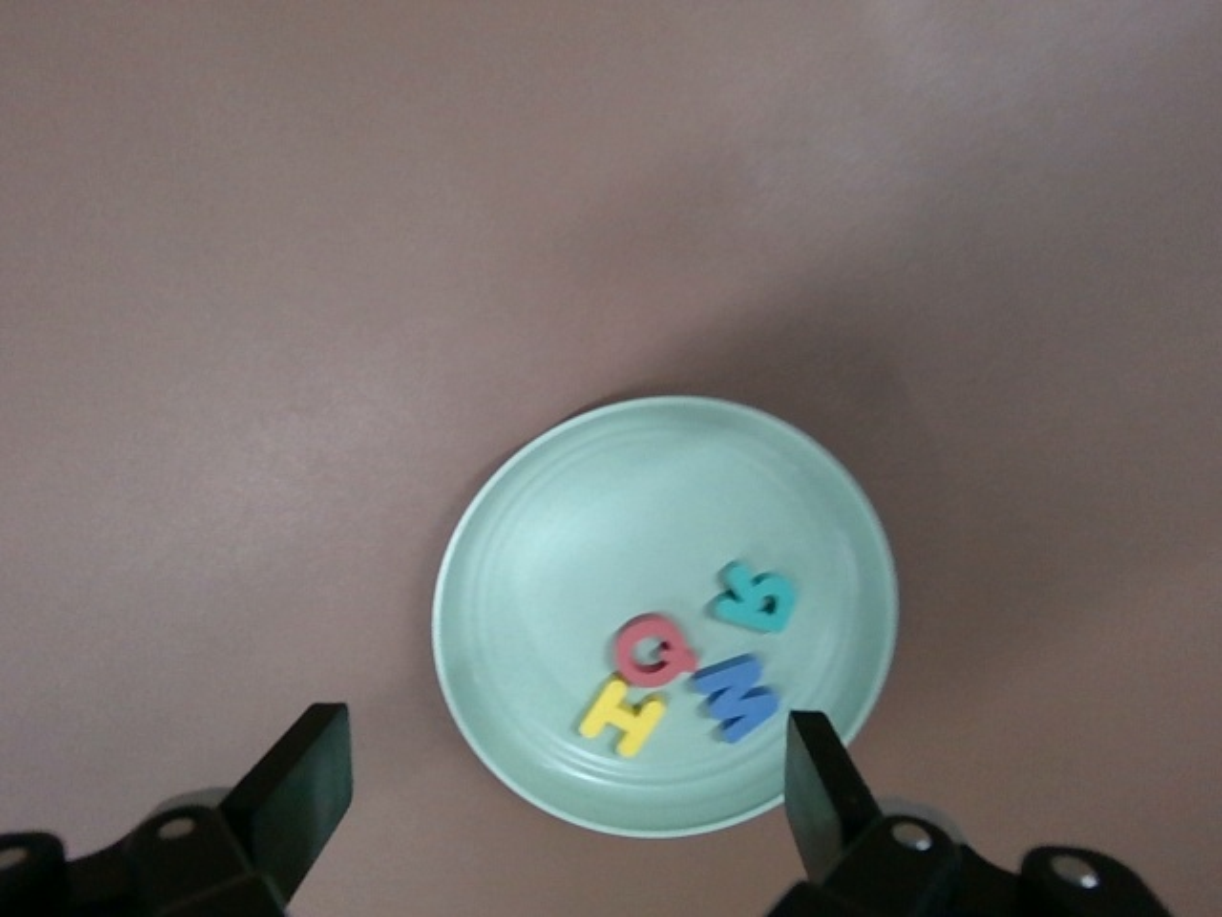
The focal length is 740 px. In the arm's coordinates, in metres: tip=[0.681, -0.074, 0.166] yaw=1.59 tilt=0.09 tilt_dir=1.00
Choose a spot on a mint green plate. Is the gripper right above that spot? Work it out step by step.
Mint green plate: at (617, 516)
Where the gripper would land: (565, 554)
Gap right in the image: about 0.023 m
Gap up in the image: about 0.017 m
Image right, in the arm's axes = (cos(yaw), sin(yaw)) = (cos(1.59), sin(1.59)) = (-0.019, 1.000)
Image up, in the arm's axes = (-sin(yaw), cos(yaw)) = (-1.000, -0.019)
Move = gap right * image right + gap up * image up = 0.023 * (-0.019, 1.000) + 0.017 * (-1.000, -0.019) = (-0.017, 0.023) m
Goal = tip + move = (0.681, -0.074) + (-0.017, 0.023) = (0.664, -0.051) m
Length of the move = sqrt((-0.017)^2 + 0.023^2) = 0.029 m
Lined up (within 0.02 m)? 0.029 >= 0.02, so no
